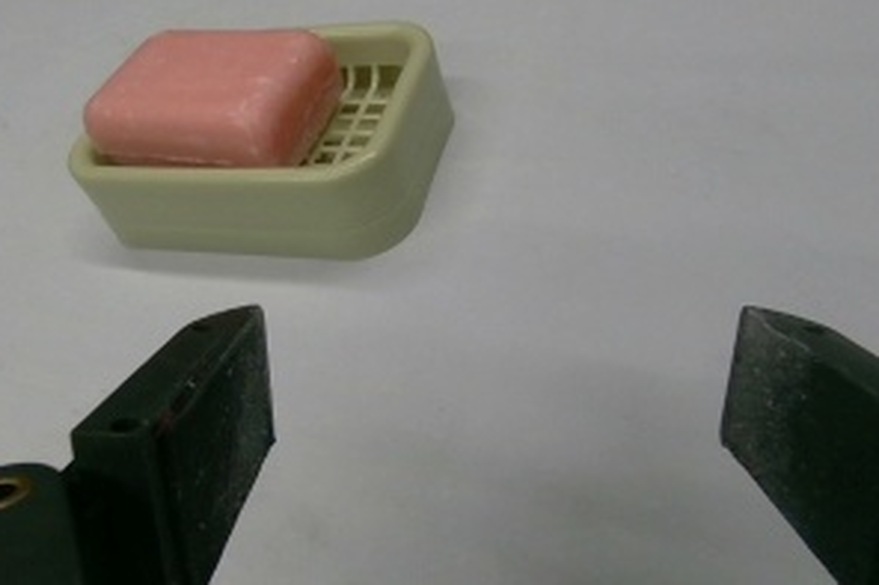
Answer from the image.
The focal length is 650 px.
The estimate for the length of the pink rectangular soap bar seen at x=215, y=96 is 8.3 cm.
